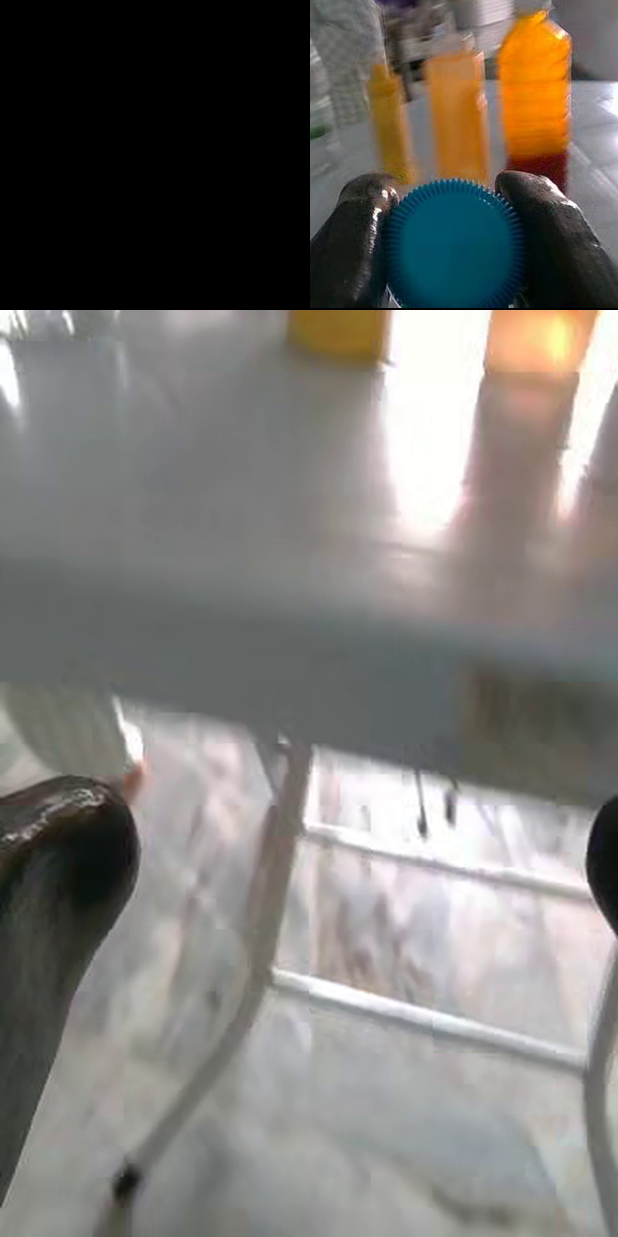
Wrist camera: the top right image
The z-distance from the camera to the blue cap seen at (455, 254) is 7.4 cm.
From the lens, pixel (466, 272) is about 7.3 cm away.
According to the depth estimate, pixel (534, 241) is 7.4 cm from the camera.
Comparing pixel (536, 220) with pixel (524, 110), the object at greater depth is pixel (524, 110).
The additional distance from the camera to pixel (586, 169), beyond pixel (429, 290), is 35.8 cm.
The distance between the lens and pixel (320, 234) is 6.6 cm.
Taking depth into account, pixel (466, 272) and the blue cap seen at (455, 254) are 0.4 cm apart.
